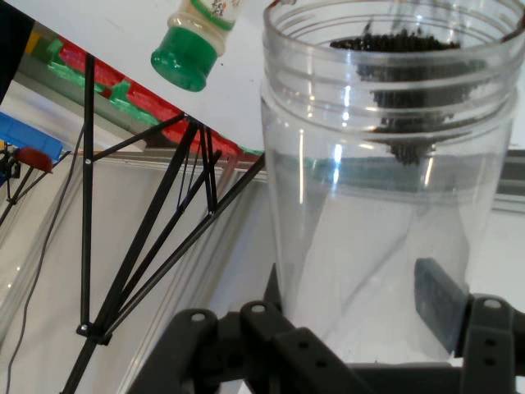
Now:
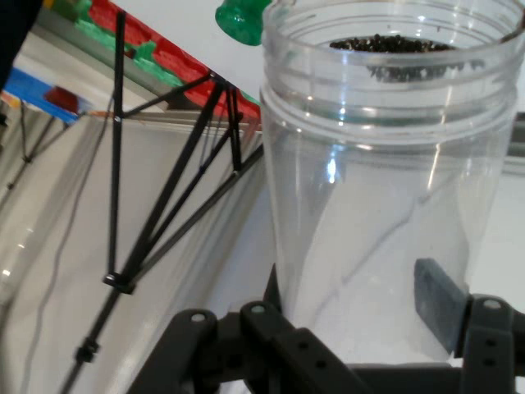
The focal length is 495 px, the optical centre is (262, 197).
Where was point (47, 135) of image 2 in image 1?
[32, 176]
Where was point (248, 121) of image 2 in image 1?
[227, 158]
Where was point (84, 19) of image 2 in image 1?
[56, 60]
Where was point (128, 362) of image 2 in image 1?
out of view
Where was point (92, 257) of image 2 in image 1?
[75, 300]
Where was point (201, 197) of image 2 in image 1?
[182, 235]
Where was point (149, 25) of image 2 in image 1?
[114, 66]
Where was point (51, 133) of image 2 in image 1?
[35, 174]
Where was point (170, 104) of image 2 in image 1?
[148, 143]
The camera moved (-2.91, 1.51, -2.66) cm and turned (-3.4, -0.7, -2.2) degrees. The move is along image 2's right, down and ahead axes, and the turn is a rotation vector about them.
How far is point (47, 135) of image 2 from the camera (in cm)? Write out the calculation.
In image 1: (32, 176)
Lens distortion: small
Corrected for the turn = (32, 176) rotated by (3.4, 0.7, 2.2) degrees = (40, 138)
Parallax in x = 40 - 47 = -7 px, too small to triangulate
Estimated depth: about 288.3 cm
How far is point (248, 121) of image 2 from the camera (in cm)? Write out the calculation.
In image 1: (227, 158)
Lens distortion: small
Corrected for the turn = (227, 158) rotated by (3.4, 0.7, 2.2) degrees = (235, 127)
Parallax in x = 235 - 248 = -13 px
Pixels from centre = 235 - 262 = -27 px
Depth = (focal length * move right - pixels from centre * move ahead) / parallax = (495 * (-2.91) - (-27) * (-2.66)) / (-13) = (-1440.45 - 71.82) / (-13) = -1512.27 / (-13) = 116.3 cm
